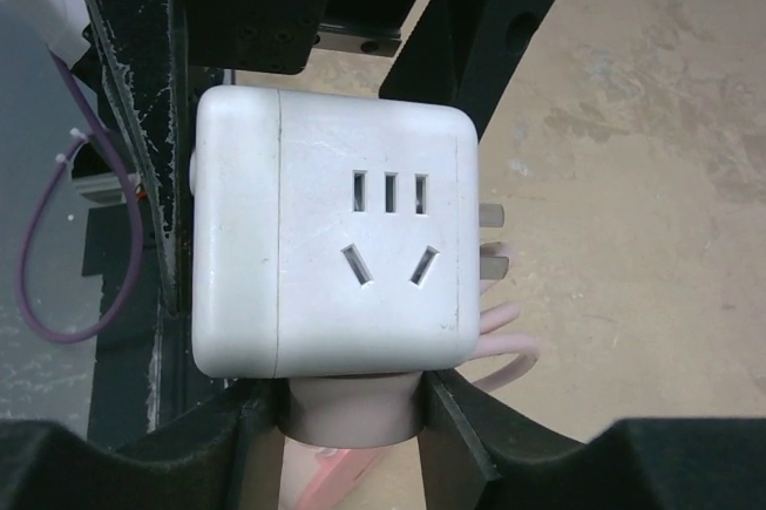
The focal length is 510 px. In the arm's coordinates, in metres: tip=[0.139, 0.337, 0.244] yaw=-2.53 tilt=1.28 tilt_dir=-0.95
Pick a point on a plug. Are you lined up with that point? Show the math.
Plug: pixel (337, 211)
Where the gripper would land if lowered vertically: (352, 343)
Gap right in the image ≈ 0.001 m
Gap up in the image ≈ 0.008 m
Image right, in the arm's axes = (cos(yaw), sin(yaw)) = (cos(-2.53), sin(-2.53)) = (-0.819, -0.574)
Image up, in the arm's axes = (-sin(yaw), cos(yaw)) = (0.574, -0.819)
Move = gap right · image right + gap up · image up = 0.001 · (-0.819, -0.574) + 0.008 · (0.574, -0.819) = (0.004, -0.007) m
New position = tip + move = (0.139, 0.337) + (0.004, -0.007) = (0.143, 0.330) m
Length of the move = √(0.004² + (-0.007)²) = 0.008 m
Lined up (within 0.02 m)? 0.008 < 0.02, so yes
